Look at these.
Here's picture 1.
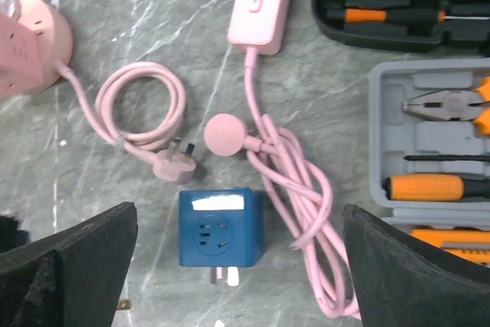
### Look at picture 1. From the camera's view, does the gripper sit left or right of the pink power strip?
right

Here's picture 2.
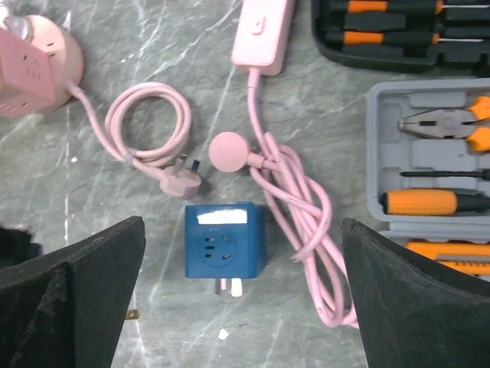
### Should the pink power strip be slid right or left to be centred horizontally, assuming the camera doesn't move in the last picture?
right

